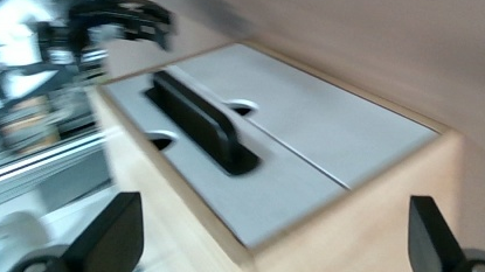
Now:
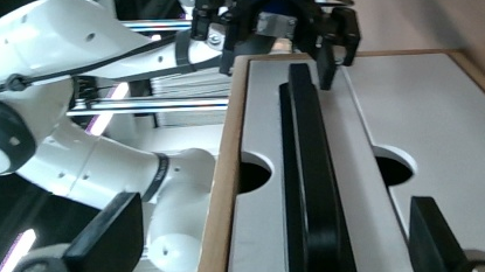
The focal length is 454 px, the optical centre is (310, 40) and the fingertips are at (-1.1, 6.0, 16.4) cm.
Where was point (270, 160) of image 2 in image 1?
[168, 131]
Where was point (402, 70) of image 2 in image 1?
[217, 60]
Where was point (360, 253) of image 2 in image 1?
[248, 144]
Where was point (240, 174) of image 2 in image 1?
[153, 144]
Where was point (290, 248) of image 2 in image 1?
[212, 155]
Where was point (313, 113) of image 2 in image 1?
[188, 89]
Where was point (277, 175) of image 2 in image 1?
[180, 135]
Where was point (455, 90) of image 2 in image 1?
[254, 61]
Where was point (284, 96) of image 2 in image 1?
[154, 95]
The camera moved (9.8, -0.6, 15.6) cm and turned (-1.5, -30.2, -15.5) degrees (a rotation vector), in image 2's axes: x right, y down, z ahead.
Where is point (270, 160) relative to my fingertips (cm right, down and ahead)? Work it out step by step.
Same point in image 1: (168, 131)
Lens distortion: small
Corrected for the turn = (168, 131) rotated by (1.5, 30.2, 15.5) degrees = (394, 108)
Parallax in x = 394 - 270 = 124 px
Pixels from centre = 394 - 310 = 84 px
Depth = (focal length * move right - pixels from centre * move ahead) / parallax = (454 * 9.8 - 84 * 15.6) / 124 = (4449.2 - 1310.4) / 124 = 3138.8 / 124 = 25.3 cm
Right of the camera = (x - centre x) * depth / focal length = (270 - 310) * 25.3 / 454 = -2.2 cm
Down from the camera = (y - centre y) * depth / focal length = (160 - 40) * 25.3 / 454 = 6.7 cm
Offset = (right, down, depth) - fingertips = (-2.2, 6.7, 25.3) - (-1.1, 6.0, 16.4) = (-1.1, 0.7, 8.9) cm
Is that point where the fingertips would close? no
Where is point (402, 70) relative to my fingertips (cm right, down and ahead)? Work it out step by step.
Same point in image 1: (217, 60)
Lens distortion: small
Corrected for the turn = (217, 60) rotated by (1.5, 30.2, 15.5) degrees = (459, 56)
Parallax in x = 459 - 402 = 57 px
Pixels from centre = 459 - 310 = 149 px
Depth = (focal length * move right - pixels from centre * move ahead) / parallax = (454 * 9.8 - 149 * 15.6) / 57 = (4449.2 - 2324.4) / 57 = 2124.8 / 57 = 37.3 cm
Right of the camera = (x - centre x) * depth / focal length = (402 - 310) * 37.3 / 454 = 7.6 cm
Down from the camera = (y - centre y) * depth / focal length = (70 - 40) * 37.3 / 454 = 2.5 cm
Offset = (right, down, depth) - fingertips = (7.6, 2.5, 37.3) - (-1.1, 6.0, 16.4) = (8.7, -3.5, 20.9) cm
Is that point where the fingertips would close? no
